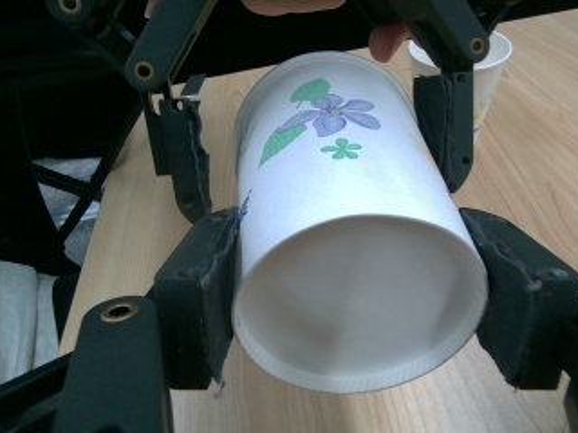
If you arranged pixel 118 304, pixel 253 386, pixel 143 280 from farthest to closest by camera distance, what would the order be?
pixel 143 280 > pixel 253 386 > pixel 118 304

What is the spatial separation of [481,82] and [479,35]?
17.0 centimetres

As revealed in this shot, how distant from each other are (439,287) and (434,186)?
0.81 inches

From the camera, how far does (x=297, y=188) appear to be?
76mm

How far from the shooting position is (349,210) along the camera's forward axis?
0.068 m

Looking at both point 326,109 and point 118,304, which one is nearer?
point 118,304

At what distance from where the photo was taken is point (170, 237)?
1.003 ft

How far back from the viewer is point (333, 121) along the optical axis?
3.41 inches

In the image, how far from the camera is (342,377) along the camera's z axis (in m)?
0.086

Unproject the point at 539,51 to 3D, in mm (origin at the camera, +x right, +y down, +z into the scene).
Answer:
(278, -184, 414)

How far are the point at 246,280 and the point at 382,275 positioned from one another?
0.026m

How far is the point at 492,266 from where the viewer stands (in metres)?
0.075

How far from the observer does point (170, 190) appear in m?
0.344

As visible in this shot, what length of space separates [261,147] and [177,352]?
4.9 centimetres

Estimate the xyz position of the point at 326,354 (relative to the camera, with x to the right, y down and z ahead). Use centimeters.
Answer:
(0.8, 3.0, 8.4)

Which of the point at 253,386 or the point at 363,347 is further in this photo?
the point at 253,386

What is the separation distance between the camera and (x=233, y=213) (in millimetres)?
92
